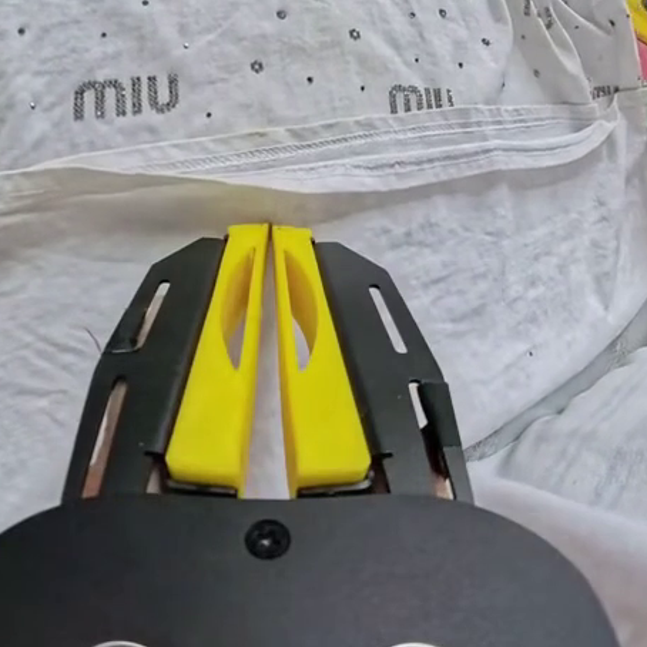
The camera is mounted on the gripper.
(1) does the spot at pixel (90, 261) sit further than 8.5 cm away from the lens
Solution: yes
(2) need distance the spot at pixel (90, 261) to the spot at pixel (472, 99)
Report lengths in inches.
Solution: 9.2 in
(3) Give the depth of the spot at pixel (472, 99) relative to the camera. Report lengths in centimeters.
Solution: 21.4 cm
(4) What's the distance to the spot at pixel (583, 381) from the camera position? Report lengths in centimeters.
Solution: 29.1 cm
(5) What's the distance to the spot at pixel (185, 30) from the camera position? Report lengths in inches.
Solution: 5.5 in
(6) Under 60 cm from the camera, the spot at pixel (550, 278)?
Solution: yes
